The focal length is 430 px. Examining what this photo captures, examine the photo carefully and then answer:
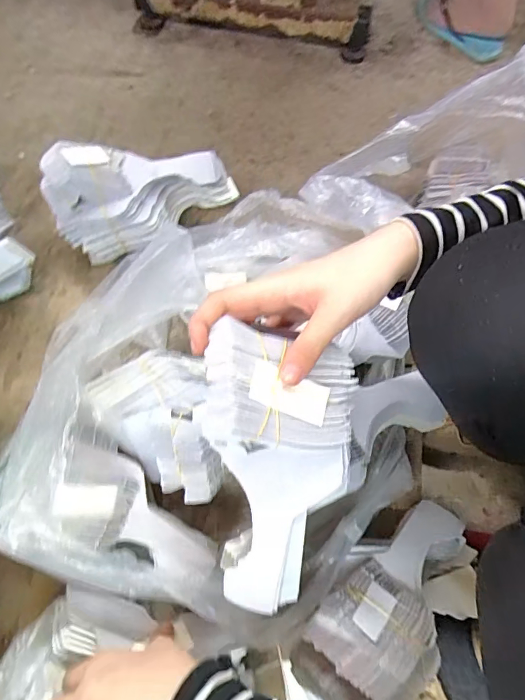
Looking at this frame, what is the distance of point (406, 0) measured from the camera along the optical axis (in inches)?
39.60

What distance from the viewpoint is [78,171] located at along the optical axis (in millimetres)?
486

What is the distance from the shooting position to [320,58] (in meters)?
0.90

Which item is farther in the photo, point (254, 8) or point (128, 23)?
point (128, 23)

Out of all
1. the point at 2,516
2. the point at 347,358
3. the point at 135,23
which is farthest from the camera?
the point at 135,23

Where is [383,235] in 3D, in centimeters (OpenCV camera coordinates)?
(8.4, -7.9, 29.9)

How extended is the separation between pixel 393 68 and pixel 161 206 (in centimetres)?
65.0

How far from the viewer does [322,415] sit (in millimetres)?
281

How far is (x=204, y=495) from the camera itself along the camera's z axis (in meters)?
0.40

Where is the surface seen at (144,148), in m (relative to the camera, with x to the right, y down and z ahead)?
(-0.230, -0.393, 0.843)

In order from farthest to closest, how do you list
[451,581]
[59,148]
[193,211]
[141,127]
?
[141,127] → [193,211] → [59,148] → [451,581]

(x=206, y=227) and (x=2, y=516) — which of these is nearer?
(x=2, y=516)

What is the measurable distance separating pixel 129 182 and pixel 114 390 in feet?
0.86

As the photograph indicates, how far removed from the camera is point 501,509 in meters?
0.57

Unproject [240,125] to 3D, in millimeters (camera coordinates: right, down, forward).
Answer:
(-42, -431, 829)

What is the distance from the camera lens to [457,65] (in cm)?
90.0

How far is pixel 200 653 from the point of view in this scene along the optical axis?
0.37 meters

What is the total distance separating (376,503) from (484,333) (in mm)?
213

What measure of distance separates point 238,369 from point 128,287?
19.2cm

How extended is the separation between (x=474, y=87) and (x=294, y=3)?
1.787 ft

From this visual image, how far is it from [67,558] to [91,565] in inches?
0.74

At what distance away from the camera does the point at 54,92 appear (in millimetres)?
868

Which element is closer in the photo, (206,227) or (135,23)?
(206,227)
